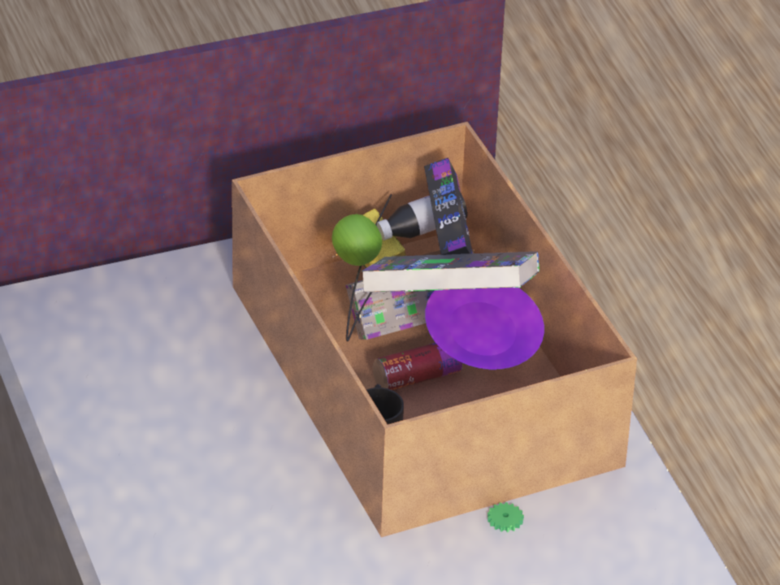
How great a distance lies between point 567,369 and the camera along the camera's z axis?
4.932 meters

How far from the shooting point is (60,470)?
478.5cm

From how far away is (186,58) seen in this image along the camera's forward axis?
497.0 centimetres

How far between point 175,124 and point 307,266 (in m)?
0.317

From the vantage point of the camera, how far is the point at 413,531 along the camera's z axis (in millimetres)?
4710

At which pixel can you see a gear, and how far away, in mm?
[505, 517], 4737 mm

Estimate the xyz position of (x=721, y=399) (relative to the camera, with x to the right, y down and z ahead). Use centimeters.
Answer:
(60.4, 19.5, 585.0)

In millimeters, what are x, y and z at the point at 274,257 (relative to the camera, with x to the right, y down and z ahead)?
(-175, -53, 4855)

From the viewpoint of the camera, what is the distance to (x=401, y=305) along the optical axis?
4967mm

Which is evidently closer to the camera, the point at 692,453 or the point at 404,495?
the point at 404,495

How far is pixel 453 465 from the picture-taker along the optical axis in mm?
4664

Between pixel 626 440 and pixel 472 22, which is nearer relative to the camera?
pixel 626 440

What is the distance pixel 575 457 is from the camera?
15.630 feet

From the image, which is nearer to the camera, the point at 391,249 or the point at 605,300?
the point at 391,249

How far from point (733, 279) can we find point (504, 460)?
4.941ft

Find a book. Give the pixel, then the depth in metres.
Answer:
[451,271], 4.730 metres

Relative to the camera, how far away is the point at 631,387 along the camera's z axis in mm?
4716

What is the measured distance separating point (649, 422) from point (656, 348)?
201 millimetres

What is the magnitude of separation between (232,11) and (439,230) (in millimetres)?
1891
